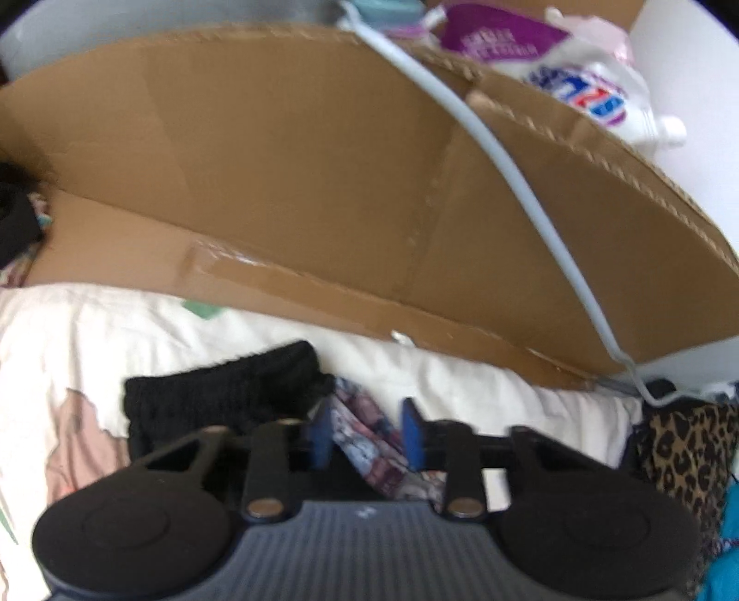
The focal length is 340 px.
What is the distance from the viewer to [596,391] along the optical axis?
26.8cm

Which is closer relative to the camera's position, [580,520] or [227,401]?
[580,520]

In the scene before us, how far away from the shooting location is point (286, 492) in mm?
63

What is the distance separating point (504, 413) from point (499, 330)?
0.074 m

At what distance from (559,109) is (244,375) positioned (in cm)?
25.3

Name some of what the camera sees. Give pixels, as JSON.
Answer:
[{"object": "white cable", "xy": [508, 162]}, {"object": "flattened cardboard box", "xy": [324, 185]}]

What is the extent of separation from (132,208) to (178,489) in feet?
1.166

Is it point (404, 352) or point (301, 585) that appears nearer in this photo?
point (301, 585)

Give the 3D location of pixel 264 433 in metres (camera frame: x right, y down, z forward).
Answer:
(-0.028, 0.031, 0.088)

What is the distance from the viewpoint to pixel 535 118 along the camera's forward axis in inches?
6.09

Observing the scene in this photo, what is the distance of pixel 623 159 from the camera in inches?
5.40

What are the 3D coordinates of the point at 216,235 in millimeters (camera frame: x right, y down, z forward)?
(-138, -80, 290)

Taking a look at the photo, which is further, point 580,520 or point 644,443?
point 644,443

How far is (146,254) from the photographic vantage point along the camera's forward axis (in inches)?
10.79

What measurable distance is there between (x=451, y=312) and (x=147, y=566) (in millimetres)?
271

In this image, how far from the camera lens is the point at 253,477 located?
6.7cm

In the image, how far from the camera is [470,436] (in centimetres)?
8.9

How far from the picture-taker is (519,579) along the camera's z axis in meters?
0.038
